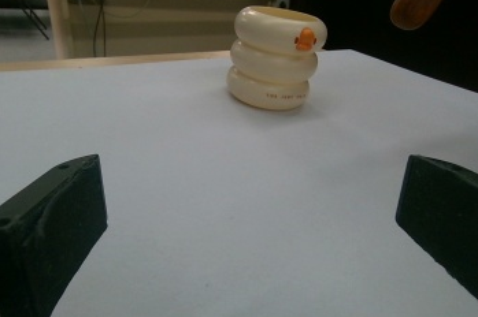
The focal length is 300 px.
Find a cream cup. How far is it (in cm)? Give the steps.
Pixel: (284, 32)
Endpoints: (234, 21), (324, 39)
Size in pixels = sqrt((324 - 234)^2 + (39 - 21)^2) = 92 px
Real size ≈ 9.8 cm
Depth = focal length * real size / size in pixels = 300 * 9.8 / 92 = 32.0 cm
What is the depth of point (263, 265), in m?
0.173
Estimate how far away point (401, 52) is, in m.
0.825
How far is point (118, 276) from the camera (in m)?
0.156
